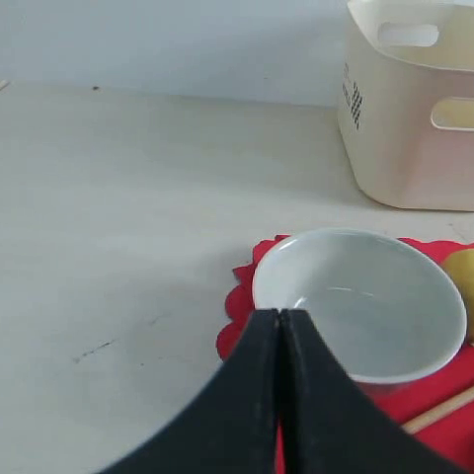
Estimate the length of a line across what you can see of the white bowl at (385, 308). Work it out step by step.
Actual span ≈ 12.2 cm
Edge pixels: (285, 239), (448, 361)
Span in pixels = √((448 - 285)² + (361 - 239)²) = 204 px
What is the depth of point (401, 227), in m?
0.436
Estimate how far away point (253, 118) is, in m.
0.603
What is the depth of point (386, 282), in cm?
33.8
